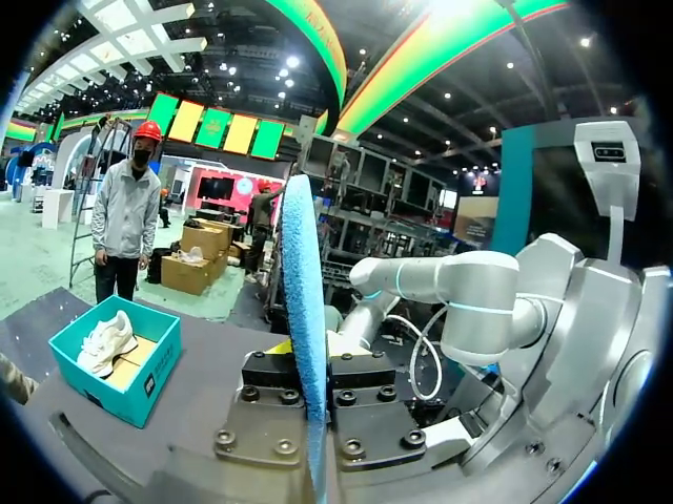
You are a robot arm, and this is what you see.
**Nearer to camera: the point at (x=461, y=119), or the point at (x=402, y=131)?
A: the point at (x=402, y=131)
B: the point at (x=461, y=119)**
B

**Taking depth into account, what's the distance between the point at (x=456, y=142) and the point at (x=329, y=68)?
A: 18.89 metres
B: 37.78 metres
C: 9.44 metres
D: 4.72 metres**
D

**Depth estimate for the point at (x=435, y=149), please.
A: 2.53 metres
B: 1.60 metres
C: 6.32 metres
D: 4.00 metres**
C

